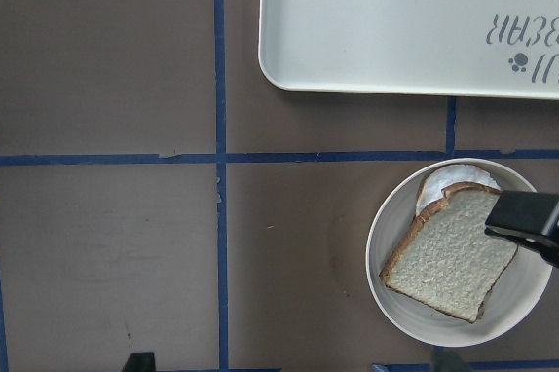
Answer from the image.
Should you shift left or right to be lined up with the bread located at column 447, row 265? Right, judging by the image.
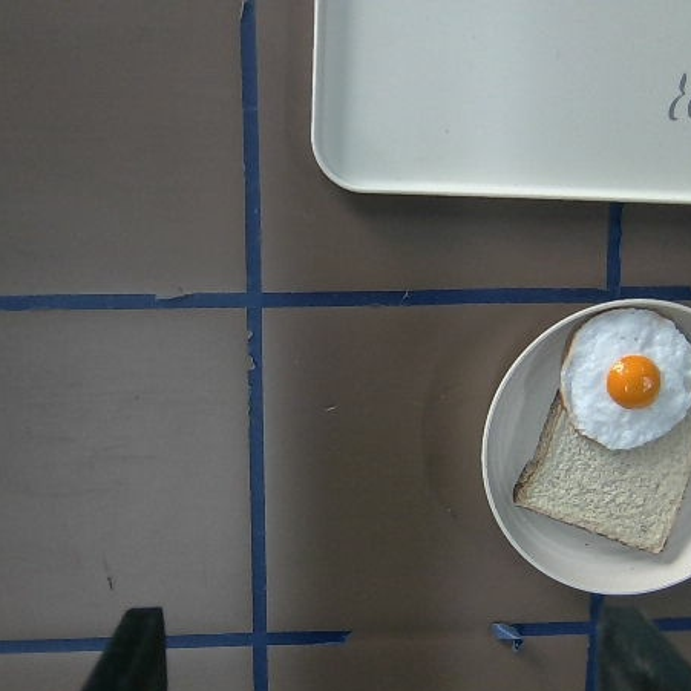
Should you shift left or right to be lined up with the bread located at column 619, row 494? Right, judging by the image.
